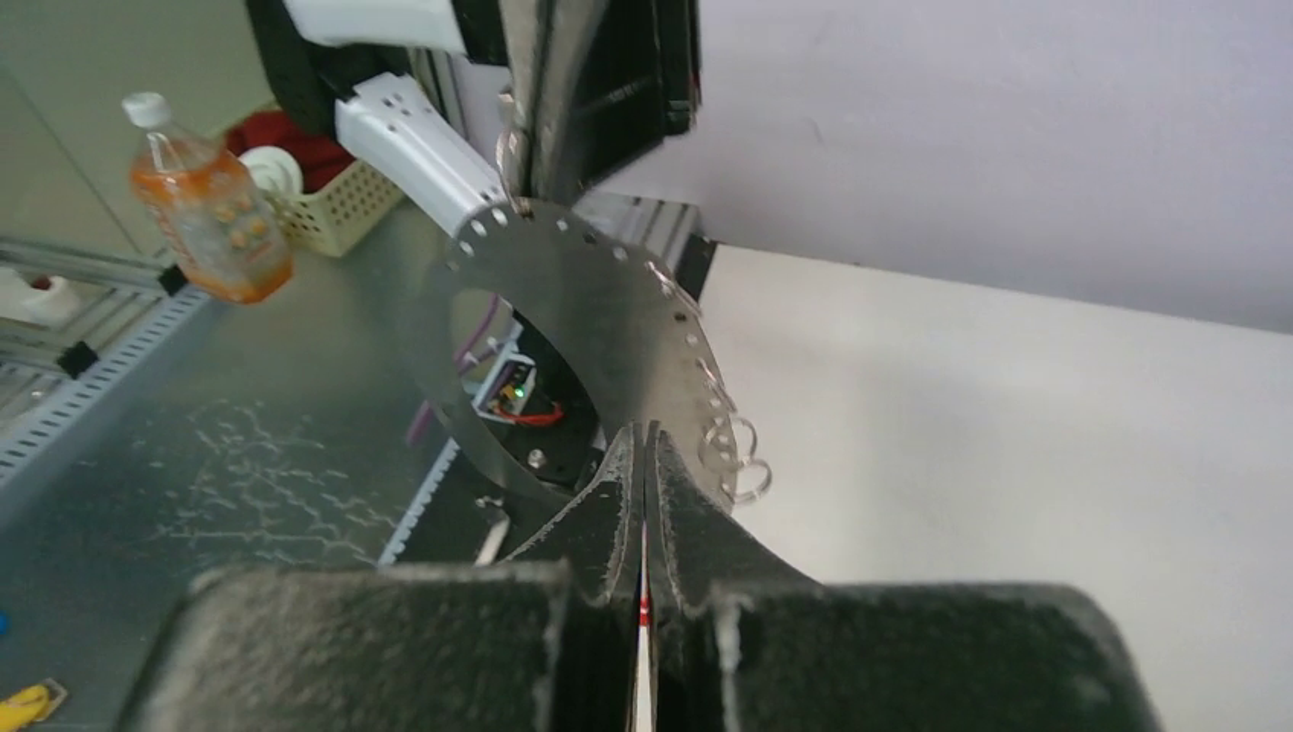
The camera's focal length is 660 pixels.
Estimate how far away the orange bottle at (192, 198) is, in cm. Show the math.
Physical size ≈ 9.3 cm
Opposite edges: (156, 221), (244, 167)
Size in the image = √((244 − 156)² + (221 − 167)²) = 103 px
Distance = focal length × physical size / size in the image = 660 × 9.3 / 103 = 59.6 cm
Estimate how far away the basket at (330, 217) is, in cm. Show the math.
Physical size ≈ 7.5 cm
Opposite edges: (330, 181), (354, 244)
Size in the image = √((354 − 330)² + (244 − 181)²) = 67 px
Distance = focal length × physical size / size in the image = 660 × 7.5 / 67 = 73.9 cm
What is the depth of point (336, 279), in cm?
70.1
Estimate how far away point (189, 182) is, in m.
0.575
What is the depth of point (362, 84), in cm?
48.1
